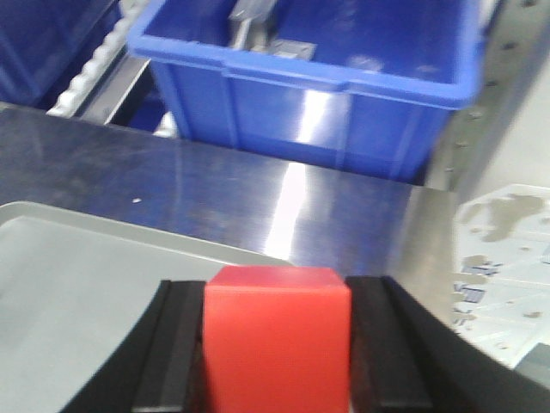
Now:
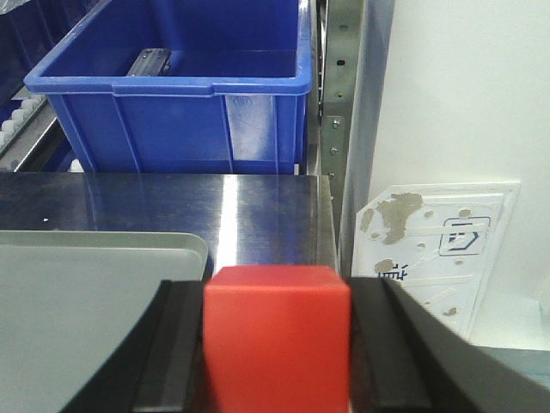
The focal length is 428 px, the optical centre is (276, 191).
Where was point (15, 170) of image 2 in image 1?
[106, 122]
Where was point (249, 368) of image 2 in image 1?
moved
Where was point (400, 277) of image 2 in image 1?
[489, 274]
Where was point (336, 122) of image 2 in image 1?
[474, 113]
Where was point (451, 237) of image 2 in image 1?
out of view
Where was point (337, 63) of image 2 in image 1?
[503, 46]
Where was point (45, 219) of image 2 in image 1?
[136, 200]
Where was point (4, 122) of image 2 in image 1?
[96, 49]
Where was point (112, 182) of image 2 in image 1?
[207, 161]
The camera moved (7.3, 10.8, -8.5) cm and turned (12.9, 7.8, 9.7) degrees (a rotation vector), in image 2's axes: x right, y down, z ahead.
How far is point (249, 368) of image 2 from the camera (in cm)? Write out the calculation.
Match in image 1: it moved, so can't triangulate
Depth: about 9.4 cm
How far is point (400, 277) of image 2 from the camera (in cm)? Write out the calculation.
Match in image 1: (489, 274)
Lens distortion: small
Without the rotation = (489, 274) rotated by (-12.9, -7.8, -9.7) degrees = (450, 338)
Parallax in y = 338 - 277 = 61 px
Pixels from centre = 338 - 191 = 147 px
Depth = (focal length * move down - pixels from centre * move ahead) / parallax = (428 * 10.8 - 147 * (-8.5)) / 61 = (4622.4 - (-1249.5)) / 61 = 5871.9 / 61 = 96.3 cm
